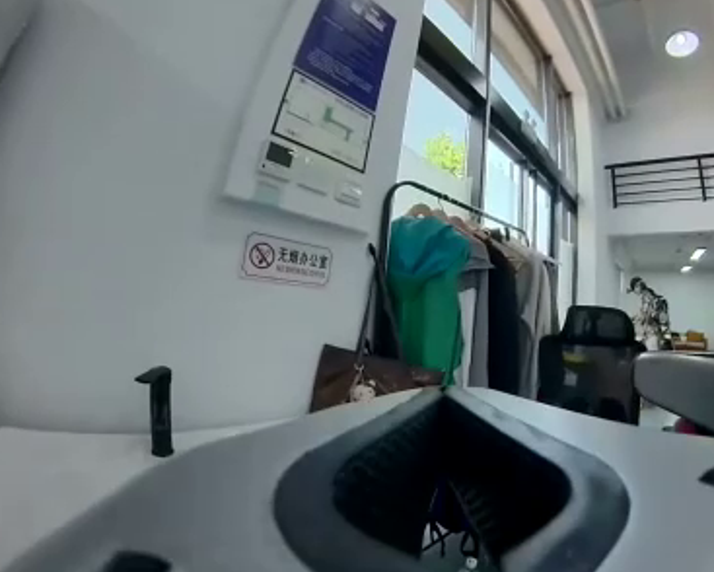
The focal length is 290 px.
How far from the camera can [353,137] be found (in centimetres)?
82.0

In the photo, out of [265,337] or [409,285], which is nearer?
[265,337]

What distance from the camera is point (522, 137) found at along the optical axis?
2081 mm

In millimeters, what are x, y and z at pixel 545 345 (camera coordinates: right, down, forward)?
(774, 275, 1066)

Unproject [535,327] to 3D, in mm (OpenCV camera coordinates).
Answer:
(735, 196, 1081)

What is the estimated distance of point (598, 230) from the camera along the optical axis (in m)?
3.187

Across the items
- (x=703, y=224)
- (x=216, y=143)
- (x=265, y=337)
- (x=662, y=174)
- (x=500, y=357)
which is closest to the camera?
(x=216, y=143)

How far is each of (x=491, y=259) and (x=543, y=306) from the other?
0.418m

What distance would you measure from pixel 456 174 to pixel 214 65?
1.534m

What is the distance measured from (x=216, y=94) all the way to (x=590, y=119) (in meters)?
5.232

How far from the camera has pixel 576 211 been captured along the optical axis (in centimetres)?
327.2

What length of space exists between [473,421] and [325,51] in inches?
38.82

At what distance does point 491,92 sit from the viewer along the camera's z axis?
174.1cm

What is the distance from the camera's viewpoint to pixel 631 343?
90.2 cm

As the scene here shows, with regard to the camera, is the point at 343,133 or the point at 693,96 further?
the point at 693,96

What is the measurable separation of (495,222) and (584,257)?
297.5 centimetres

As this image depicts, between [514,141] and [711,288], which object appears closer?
[514,141]

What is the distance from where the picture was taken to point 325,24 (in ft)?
2.347

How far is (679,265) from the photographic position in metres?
3.537

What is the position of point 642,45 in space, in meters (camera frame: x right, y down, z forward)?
(4.599, -4.086, 2.406)

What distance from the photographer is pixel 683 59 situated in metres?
2.171

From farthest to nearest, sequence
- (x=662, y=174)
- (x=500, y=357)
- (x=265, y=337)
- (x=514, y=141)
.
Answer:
(x=662, y=174) > (x=514, y=141) > (x=500, y=357) > (x=265, y=337)

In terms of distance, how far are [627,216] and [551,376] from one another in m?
4.609
